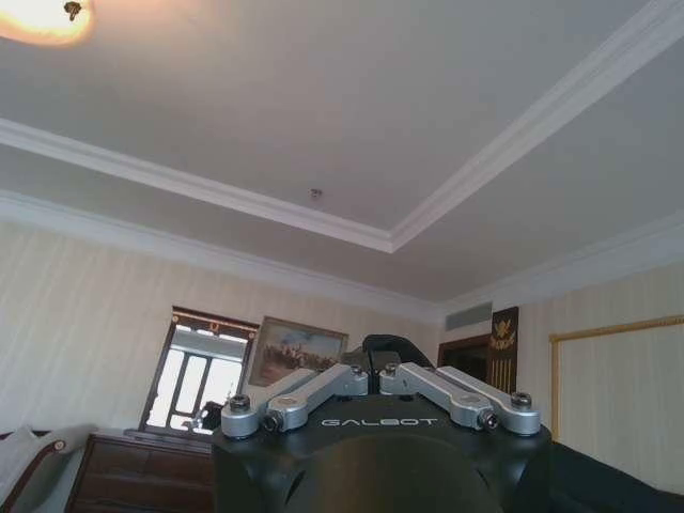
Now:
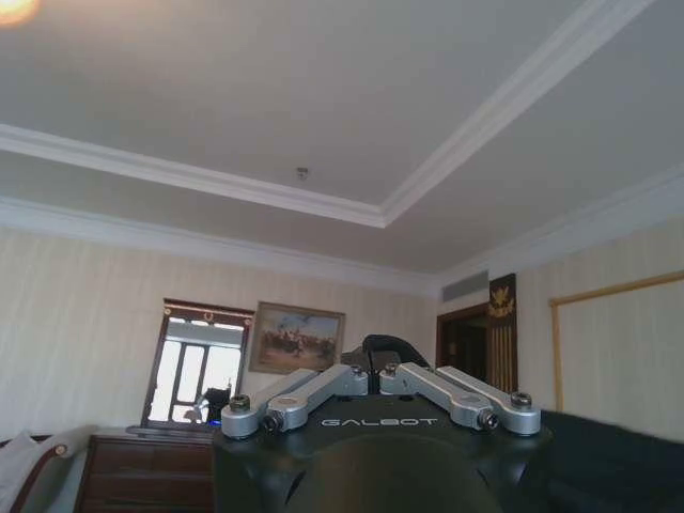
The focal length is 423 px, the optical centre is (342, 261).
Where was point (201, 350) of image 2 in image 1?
[204, 361]
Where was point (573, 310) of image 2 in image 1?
[573, 347]
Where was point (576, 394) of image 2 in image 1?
[571, 432]
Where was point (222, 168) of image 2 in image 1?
[240, 184]
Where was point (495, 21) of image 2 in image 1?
[505, 67]
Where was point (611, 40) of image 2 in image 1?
[613, 91]
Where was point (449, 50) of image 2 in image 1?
[461, 90]
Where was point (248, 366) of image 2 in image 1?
[249, 378]
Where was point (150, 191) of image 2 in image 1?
[169, 202]
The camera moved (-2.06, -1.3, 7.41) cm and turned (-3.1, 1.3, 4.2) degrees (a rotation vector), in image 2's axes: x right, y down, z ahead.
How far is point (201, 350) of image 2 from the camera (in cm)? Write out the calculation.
In image 1: (204, 361)
Lens distortion: small
Without the rotation = (204, 361) rotated by (3.1, -1.3, -4.2) degrees = (202, 348)
Shift in y = 348 - 350 = -2 px, too small to triangulate
Depth: about 338.3 cm
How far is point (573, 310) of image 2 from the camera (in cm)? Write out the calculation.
In image 1: (573, 347)
Lens distortion: small
Without the rotation = (573, 347) rotated by (3.1, -1.3, -4.2) degrees = (564, 306)
Shift in x = 564 - 573 = -9 px, too small to triangulate
Depth: about 253.8 cm
